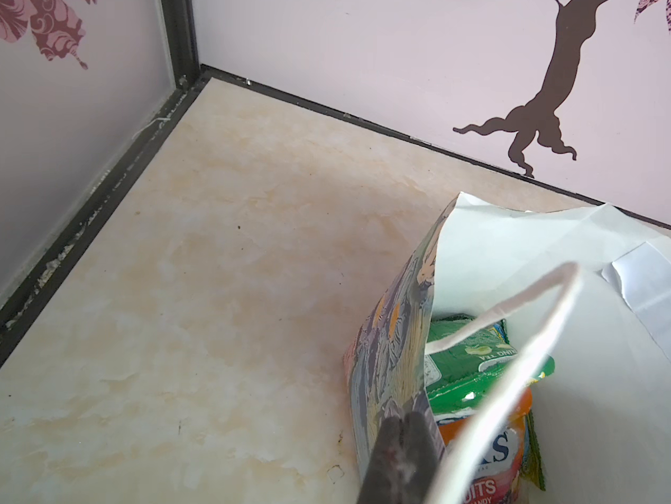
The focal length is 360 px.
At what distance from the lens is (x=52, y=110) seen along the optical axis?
1.384 feet

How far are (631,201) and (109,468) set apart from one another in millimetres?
906

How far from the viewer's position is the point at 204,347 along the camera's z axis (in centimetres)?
38.1

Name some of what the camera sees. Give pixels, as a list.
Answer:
- orange pouch (485, 462)

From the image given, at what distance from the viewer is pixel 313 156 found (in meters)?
0.55

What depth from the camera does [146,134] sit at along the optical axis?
546 millimetres

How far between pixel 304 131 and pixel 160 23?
0.777 ft

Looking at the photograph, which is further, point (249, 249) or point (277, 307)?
point (249, 249)

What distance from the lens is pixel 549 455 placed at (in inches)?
11.07

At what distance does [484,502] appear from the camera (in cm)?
28.2

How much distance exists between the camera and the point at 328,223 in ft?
1.59

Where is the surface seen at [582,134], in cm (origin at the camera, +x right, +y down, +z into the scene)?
(45.6, -20.3, 57.4)

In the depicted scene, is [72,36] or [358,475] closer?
[358,475]

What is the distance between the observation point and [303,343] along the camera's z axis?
39.6 centimetres

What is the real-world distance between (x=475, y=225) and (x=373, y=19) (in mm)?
456

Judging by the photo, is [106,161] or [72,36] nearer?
[72,36]

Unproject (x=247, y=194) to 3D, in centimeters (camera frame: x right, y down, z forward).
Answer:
(-10.9, -7.2, 48.8)

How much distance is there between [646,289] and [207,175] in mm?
480
